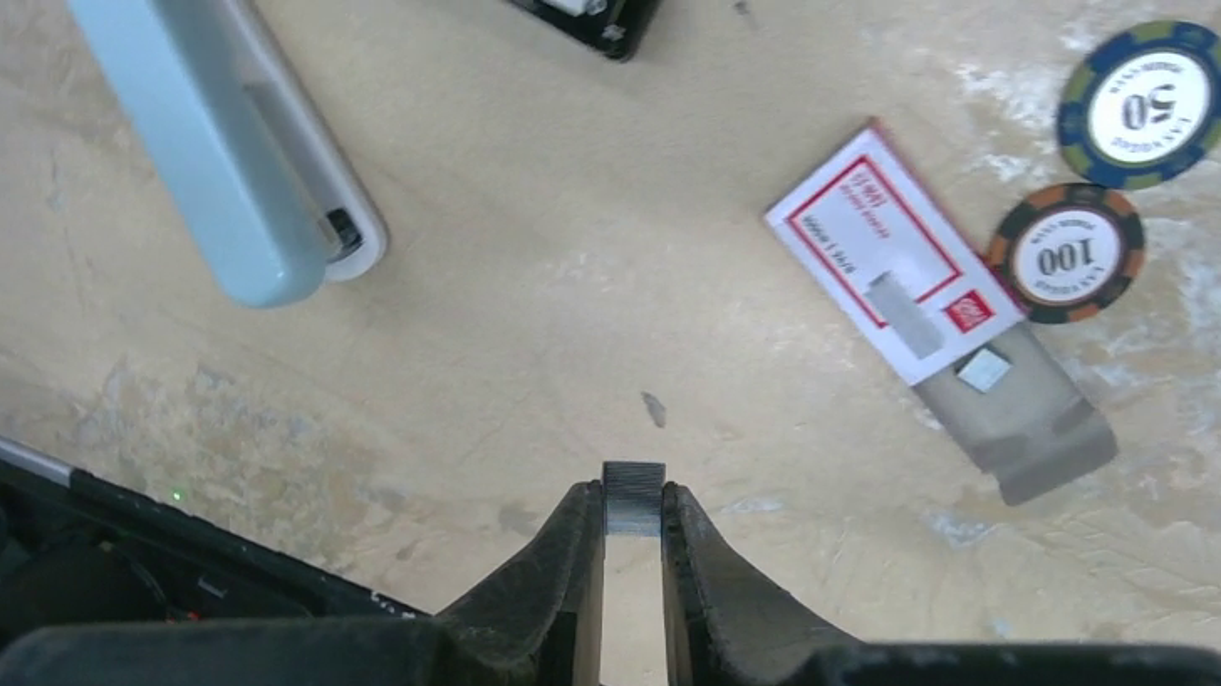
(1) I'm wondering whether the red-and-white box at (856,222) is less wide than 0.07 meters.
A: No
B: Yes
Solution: B
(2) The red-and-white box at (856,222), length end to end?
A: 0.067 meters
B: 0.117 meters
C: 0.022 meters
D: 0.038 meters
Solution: A
